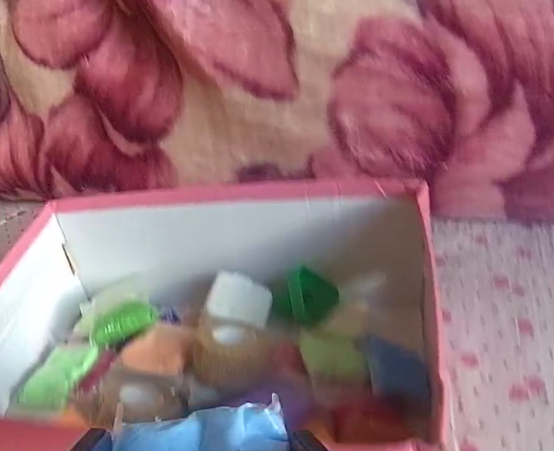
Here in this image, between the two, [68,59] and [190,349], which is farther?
[68,59]

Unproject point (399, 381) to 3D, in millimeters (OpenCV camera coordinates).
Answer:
(75, 91, 323)

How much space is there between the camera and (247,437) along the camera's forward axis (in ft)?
0.422

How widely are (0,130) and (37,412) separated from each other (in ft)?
1.309

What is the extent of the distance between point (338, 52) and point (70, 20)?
282 mm

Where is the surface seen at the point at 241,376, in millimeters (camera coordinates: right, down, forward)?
(-21, 90, 326)

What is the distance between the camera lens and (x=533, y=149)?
43.1cm

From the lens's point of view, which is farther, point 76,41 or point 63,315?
point 76,41

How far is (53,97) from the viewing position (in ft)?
1.838

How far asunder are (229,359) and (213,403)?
1.13 inches

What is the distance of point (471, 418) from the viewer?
326mm

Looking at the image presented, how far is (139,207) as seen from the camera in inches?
15.90

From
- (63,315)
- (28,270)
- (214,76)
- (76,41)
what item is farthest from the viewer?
(76,41)

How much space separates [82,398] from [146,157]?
0.932ft

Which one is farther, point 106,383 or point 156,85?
point 156,85

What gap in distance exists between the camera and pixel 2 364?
343 mm

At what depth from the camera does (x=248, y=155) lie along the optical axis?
0.509 meters

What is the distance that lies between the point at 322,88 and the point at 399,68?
0.066m

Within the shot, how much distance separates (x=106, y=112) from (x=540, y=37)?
1.356ft

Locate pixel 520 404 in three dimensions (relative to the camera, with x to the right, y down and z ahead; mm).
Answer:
(164, 110, 329)

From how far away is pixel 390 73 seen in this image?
432mm

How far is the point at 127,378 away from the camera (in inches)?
13.24

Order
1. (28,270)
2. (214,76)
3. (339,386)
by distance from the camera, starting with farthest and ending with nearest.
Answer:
(214,76) → (28,270) → (339,386)
